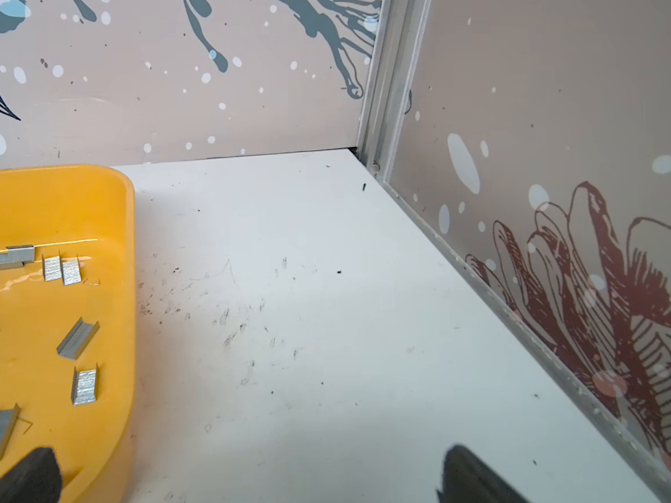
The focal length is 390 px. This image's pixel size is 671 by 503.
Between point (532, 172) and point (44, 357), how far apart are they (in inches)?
14.72

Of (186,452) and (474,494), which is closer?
(474,494)

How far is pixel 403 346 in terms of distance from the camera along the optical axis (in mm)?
276

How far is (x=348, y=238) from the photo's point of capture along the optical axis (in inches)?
14.09

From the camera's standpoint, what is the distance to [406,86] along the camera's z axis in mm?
482

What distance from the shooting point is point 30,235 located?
0.263 m

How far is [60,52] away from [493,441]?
0.480 meters

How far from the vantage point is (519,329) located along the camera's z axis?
0.378m

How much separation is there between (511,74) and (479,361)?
218 millimetres

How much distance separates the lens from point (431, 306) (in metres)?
0.311

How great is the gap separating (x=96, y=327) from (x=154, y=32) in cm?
30.7

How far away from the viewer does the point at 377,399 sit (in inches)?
9.45

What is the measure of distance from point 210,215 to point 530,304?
286mm

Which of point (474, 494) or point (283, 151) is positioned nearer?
point (474, 494)

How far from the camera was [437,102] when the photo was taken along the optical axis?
44.0cm

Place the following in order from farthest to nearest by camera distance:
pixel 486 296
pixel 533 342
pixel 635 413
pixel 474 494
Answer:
pixel 486 296 > pixel 533 342 > pixel 635 413 > pixel 474 494

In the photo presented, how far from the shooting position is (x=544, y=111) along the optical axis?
326 millimetres

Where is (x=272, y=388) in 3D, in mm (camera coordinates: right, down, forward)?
(-39, 76, 229)

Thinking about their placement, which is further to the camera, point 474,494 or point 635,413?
point 635,413

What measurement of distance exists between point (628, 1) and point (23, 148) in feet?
1.738

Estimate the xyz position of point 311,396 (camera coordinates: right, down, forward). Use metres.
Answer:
(-0.016, 0.080, 0.231)

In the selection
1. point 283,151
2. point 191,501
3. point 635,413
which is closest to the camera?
point 191,501

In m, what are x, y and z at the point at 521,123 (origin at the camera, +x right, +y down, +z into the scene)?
(0.141, -0.096, 0.346)
